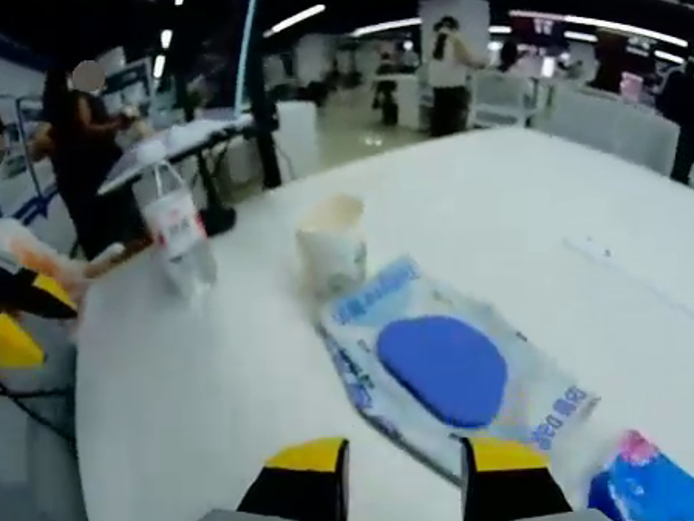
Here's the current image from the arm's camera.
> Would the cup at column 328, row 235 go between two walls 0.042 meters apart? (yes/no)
No
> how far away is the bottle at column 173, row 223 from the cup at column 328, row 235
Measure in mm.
168 millimeters
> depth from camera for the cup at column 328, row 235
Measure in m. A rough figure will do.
0.25 meters
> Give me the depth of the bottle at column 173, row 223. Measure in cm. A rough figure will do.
26 centimeters
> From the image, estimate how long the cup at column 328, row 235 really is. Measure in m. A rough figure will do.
0.09 meters
